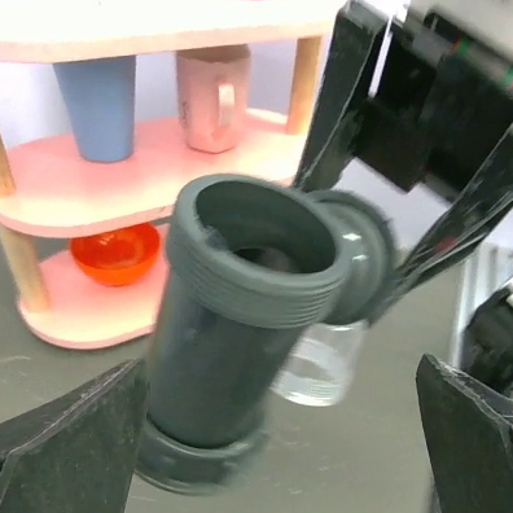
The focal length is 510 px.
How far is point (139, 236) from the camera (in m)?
0.658
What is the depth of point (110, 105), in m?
0.517
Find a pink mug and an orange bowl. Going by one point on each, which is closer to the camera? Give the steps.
Pink mug: at (211, 74), depth ≈ 51.6 cm
Orange bowl: at (113, 258), depth ≈ 65.7 cm
Compare the depths: 51.6 < 65.7
Closer to the camera: pink mug
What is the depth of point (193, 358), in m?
0.161
